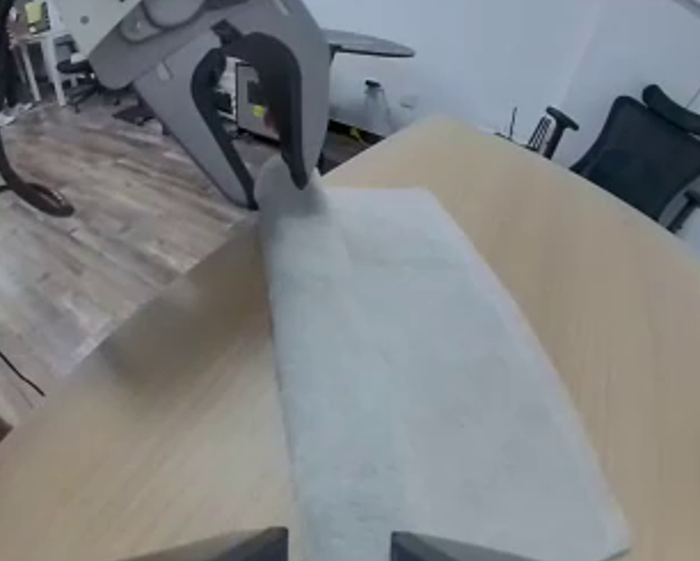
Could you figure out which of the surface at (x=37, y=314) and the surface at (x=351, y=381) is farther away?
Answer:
The surface at (x=37, y=314)
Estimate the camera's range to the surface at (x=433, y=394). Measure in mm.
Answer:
163 millimeters
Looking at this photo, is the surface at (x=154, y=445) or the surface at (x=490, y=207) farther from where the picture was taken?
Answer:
The surface at (x=490, y=207)
